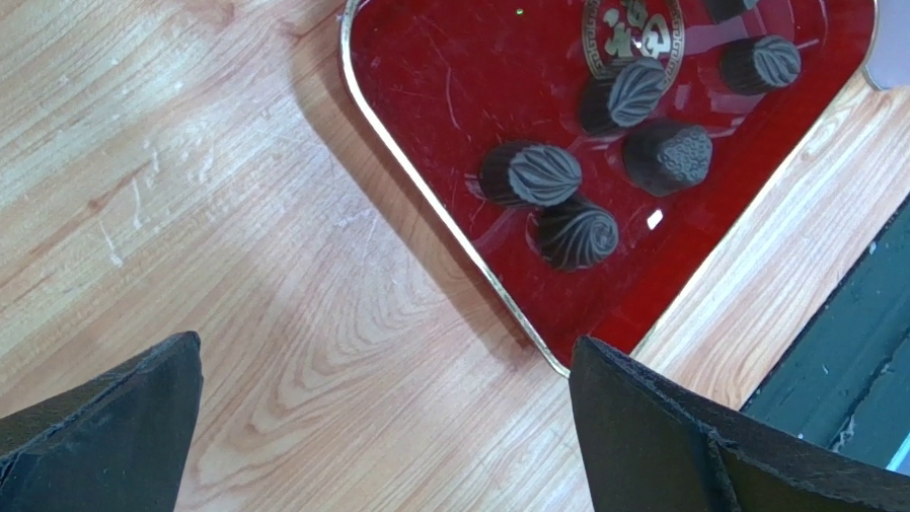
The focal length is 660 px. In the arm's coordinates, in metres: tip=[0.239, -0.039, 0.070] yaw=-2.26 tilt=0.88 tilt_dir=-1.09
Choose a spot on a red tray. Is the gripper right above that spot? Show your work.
Red tray: pixel (446, 71)
Going straight down, the gripper lands at: (296, 317)
Error right in the picture ≈ 0.051 m
Error up in the picture ≈ 0.081 m
Picture right, in the arm's axes = (cos(yaw), sin(yaw)) = (cos(-2.26), sin(-2.26)) = (-0.636, -0.772)
Picture up, in the arm's axes = (-sin(yaw), cos(yaw)) = (0.772, -0.636)
Move = error right × picture right + error up × picture up = 0.051 × (-0.636, -0.772) + 0.081 × (0.772, -0.636) = (0.030, -0.091) m
Goal = tip + move = (0.239, -0.039) + (0.030, -0.091) = (0.269, -0.130) m
Length of the move = √(0.030² + (-0.091)²) = 0.096 m
Lined up (within 0.02 m)? 0.096 ≥ 0.02, so no
